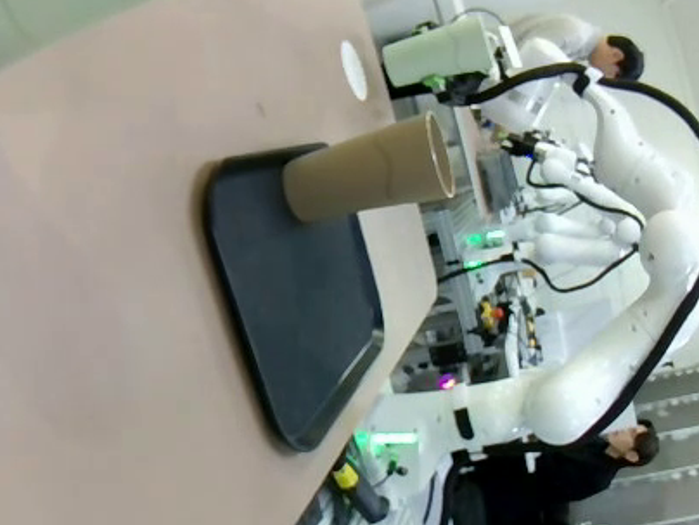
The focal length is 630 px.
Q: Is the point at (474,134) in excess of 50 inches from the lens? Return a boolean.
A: True
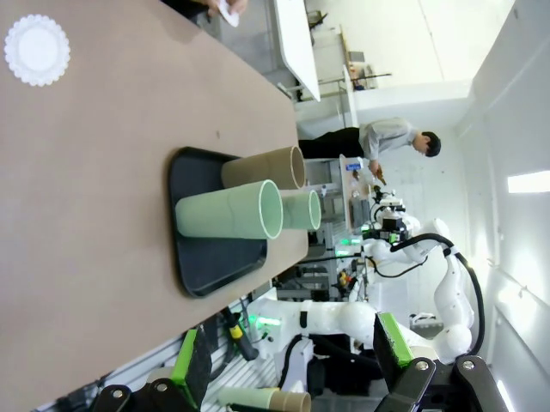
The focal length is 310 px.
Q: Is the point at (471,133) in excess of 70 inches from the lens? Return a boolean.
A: True
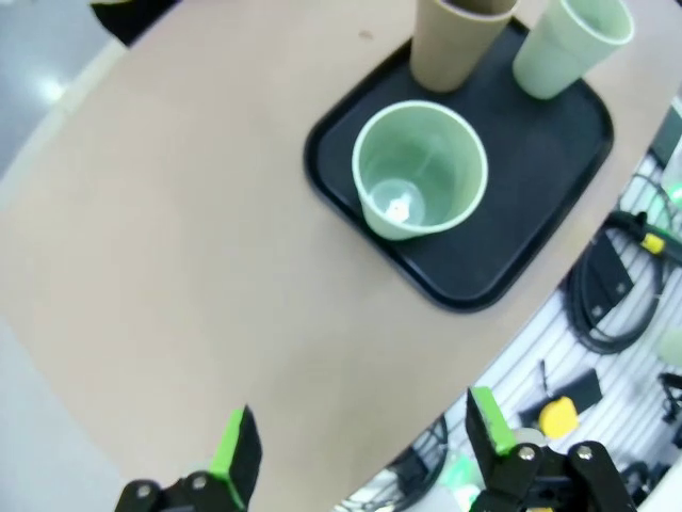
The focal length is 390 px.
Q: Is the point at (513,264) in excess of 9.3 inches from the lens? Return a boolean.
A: True
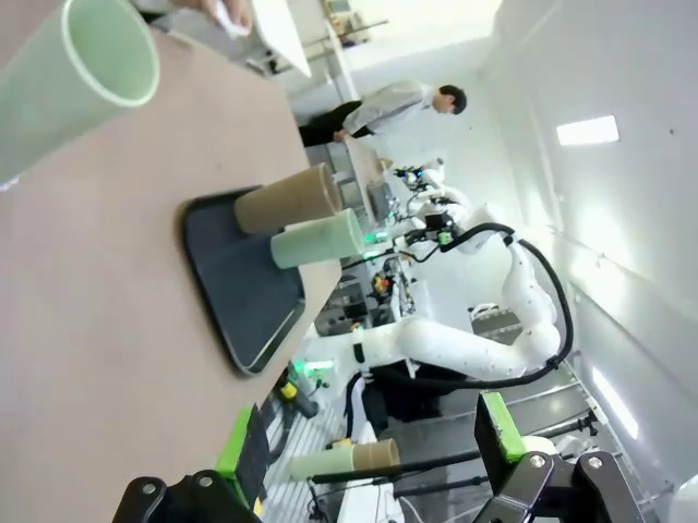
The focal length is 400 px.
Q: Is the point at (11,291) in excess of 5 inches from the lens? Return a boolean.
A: True
